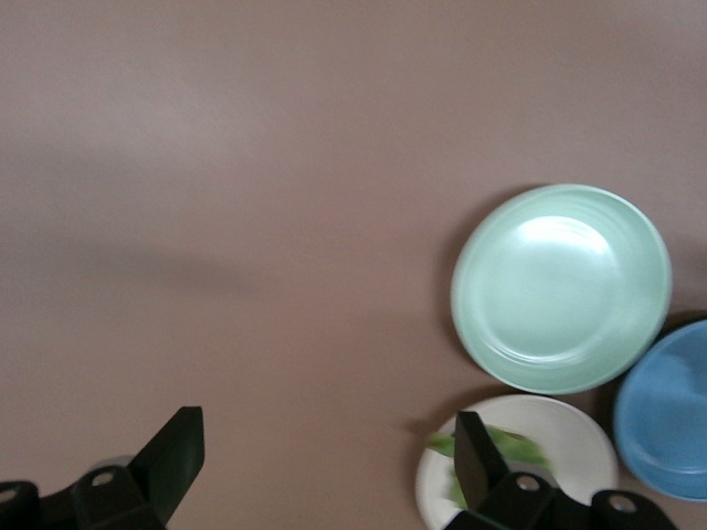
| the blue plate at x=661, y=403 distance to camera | 0.428 m |
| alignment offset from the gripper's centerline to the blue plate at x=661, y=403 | 0.317 m right, 0.096 m down |
